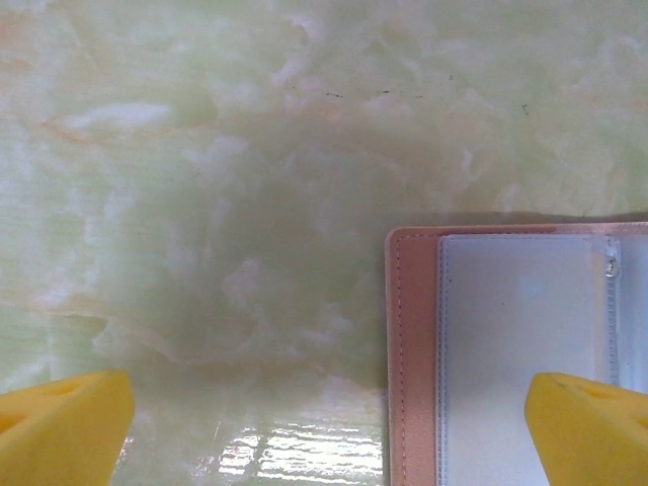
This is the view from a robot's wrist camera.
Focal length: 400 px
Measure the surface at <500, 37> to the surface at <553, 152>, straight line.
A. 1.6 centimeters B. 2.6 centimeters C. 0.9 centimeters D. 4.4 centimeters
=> D.
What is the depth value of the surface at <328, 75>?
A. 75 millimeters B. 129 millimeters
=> B.
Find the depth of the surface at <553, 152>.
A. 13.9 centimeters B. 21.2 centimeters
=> A.
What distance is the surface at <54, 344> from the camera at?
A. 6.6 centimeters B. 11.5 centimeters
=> B.
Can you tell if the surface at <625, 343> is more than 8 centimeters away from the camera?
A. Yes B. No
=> A.
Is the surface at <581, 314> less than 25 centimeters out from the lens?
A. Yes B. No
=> A.
